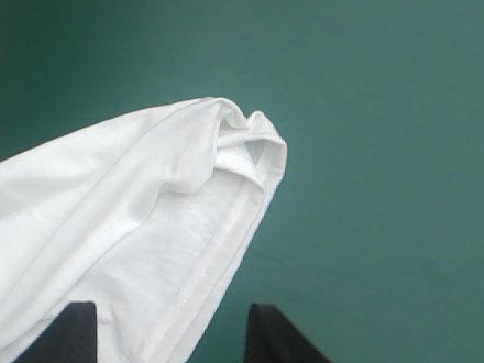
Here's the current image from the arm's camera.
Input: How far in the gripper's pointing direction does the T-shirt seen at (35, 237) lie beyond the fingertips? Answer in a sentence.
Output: To be level with the T-shirt seen at (35, 237), the gripper must still advance 8.5 inches.
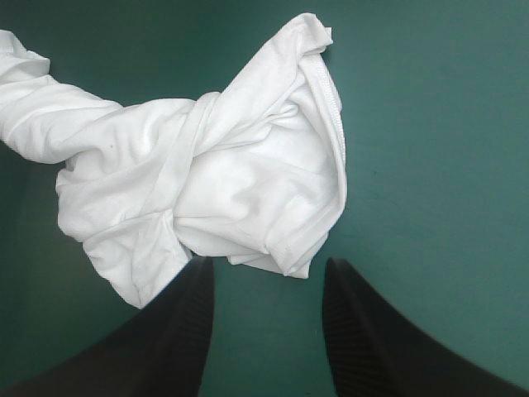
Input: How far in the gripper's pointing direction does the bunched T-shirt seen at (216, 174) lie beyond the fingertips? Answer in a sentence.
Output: To be level with the bunched T-shirt seen at (216, 174), the gripper must still advance 8.6 inches.
